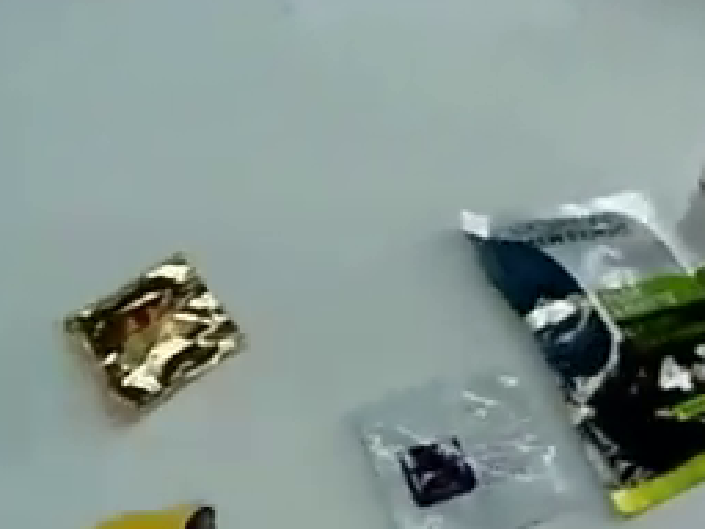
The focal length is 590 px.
**Question:** Between the round white table near (279, 81) and the surface at (527, 500), what's the distance? Report lengths in inches.
**Answer:** Close to 11.9 inches.

**Question:** Between the gold sachet near (155, 332) and the black-and-green sachet near (640, 351), what's the distance? Report lengths in inches.
**Answer:** Close to 7.9 inches.

**Question:** Between the surface at (188, 59) and the surface at (516, 343), what's the distance? Report lengths in inches.
**Answer:** Close to 12.6 inches.

**Question:** Between the surface at (111, 70) and the surface at (673, 141), what's the distance? Report lengths in inches.
**Answer:** Close to 16.2 inches.

